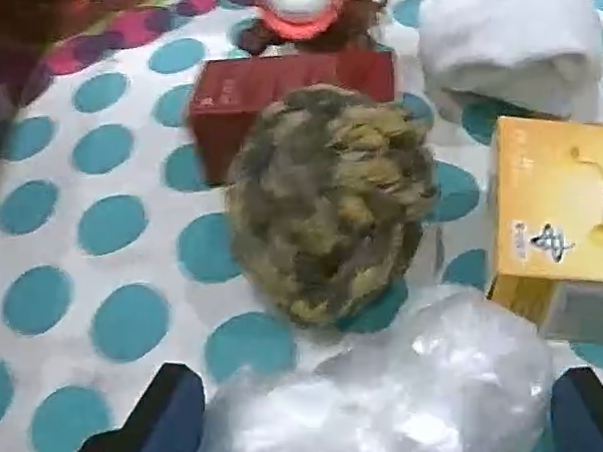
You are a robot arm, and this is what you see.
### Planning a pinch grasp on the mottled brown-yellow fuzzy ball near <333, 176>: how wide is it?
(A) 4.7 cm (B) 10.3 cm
A

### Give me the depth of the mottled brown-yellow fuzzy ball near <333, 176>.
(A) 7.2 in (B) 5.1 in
B

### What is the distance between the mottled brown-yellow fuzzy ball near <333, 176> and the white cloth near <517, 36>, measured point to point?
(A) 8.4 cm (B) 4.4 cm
A

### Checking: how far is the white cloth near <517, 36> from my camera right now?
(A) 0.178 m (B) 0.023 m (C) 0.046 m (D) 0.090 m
A

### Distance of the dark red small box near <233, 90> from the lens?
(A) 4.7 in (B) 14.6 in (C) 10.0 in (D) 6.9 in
D

